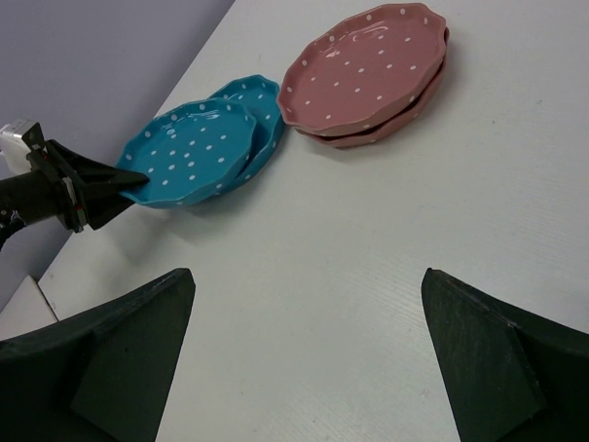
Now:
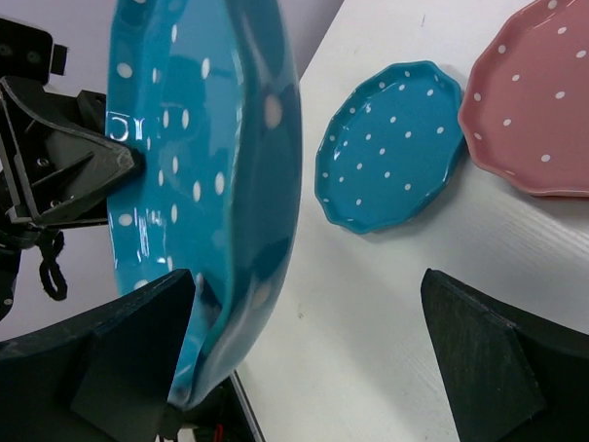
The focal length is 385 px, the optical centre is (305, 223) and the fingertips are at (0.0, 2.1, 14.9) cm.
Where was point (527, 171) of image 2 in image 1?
[318, 124]
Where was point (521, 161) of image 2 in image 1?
[315, 120]
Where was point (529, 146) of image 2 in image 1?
[319, 112]
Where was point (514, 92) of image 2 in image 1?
[312, 87]
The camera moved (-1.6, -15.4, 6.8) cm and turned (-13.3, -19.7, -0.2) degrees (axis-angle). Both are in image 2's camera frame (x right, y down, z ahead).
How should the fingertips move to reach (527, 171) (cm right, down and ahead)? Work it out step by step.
Match in image 1: (318, 124)
Lens distortion: small
Without the rotation = (318, 124) rotated by (13.3, 19.7, 0.2) degrees = (468, 7)
Disparity in y = 7 - 171 = -164 px
Pixels from centre = 7 - 223 = -216 px
Depth = (focal length × move down - pixels from centre × move ahead) / disparity = (385 × (-15.4) - (-216) × 6.8) / (-164) = (-5929 - (-1468.8)) / (-164) = -4460.2 / (-164) = 27.2 cm
Right of the camera ≈ 15.9 cm
Down from the camera ≈ -3.7 cm
From the fingertips = (right, down, depth) - fingertips = (15.9, -3.7, 27.2) - (0.0, 2.1, 14.9) = (15.9, -5.8, 12.3) cm
Is that point where the fingertips would close? no
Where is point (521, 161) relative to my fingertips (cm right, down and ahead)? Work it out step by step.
Match in image 1: (315, 120)
Lens distortion: small
Without the rotation = (315, 120) rotated by (13.3, 19.7, 0.2) degrees = (464, 3)
Disparity in y = 3 - 161 = -158 px
Pixels from centre = 3 - 223 = -220 px
Depth = (focal length × move down - pixels from centre × move ahead) / disparity = (385 × (-15.4) - (-220) × 6.8) / (-158) = (-5929 - (-1496)) / (-158) = -4433 / (-158) = 28.1 cm
Right of the camera ≈ 16.0 cm
Down from the camera ≈ -4.6 cm
From the fingertips = (right, down, depth) - fingertips = (16.0, -4.6, 28.1) - (0.0, 2.1, 14.9) = (16.0, -6.7, 13.2) cm
Is that point where the fingertips would close? no
